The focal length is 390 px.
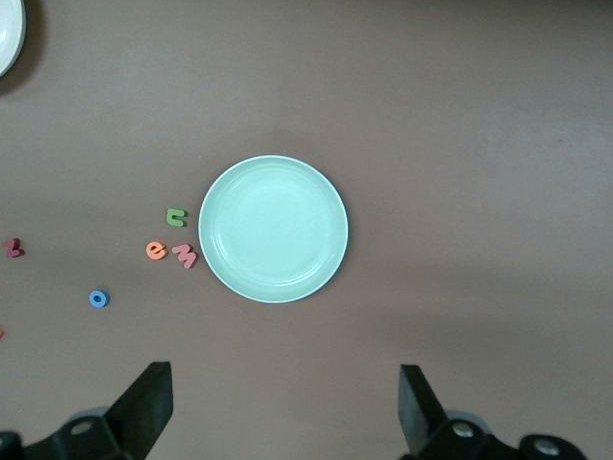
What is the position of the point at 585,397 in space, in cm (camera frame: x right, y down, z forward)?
(40.6, 24.4, 54.8)

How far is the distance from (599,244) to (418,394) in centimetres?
53.4

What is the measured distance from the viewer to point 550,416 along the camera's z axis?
0.557 m

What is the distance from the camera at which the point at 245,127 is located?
0.519 metres

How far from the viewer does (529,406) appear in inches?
21.91

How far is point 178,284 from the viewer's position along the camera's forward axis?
56.3 cm

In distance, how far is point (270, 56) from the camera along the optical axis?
0.502m

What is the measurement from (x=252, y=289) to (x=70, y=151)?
0.318 m

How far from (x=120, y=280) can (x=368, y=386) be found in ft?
1.302

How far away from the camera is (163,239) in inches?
21.78

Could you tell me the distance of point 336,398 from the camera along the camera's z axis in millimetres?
575

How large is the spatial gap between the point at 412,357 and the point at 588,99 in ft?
1.363

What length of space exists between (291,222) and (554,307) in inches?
15.24

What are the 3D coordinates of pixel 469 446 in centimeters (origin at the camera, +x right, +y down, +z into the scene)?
(4.1, 5.5, 9.6)

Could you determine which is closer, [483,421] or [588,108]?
[588,108]

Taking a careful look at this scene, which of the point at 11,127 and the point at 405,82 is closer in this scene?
the point at 405,82

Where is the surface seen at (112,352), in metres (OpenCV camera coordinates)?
(-0.295, 0.186, 0.589)

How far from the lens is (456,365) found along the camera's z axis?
554 millimetres

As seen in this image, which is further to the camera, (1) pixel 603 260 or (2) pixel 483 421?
(2) pixel 483 421

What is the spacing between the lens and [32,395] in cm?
61.0

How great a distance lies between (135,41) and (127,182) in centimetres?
18.6
